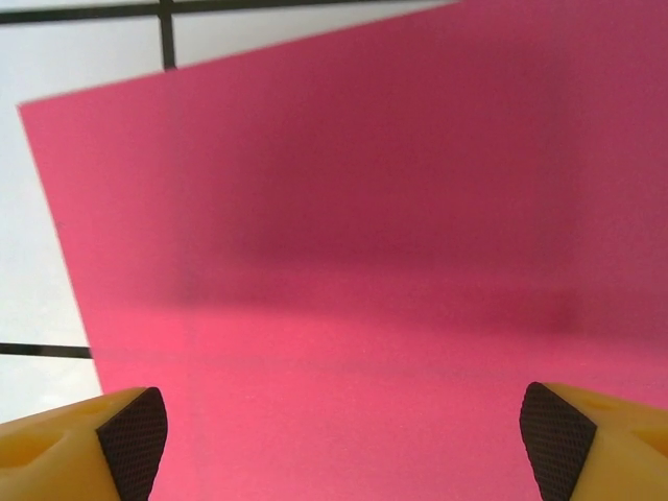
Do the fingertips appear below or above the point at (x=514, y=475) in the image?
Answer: Above
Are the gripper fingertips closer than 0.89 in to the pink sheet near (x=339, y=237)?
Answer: No
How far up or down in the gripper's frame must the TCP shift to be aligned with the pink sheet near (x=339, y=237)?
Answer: 1.0 in up
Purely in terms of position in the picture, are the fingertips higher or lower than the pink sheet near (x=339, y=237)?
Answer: Lower
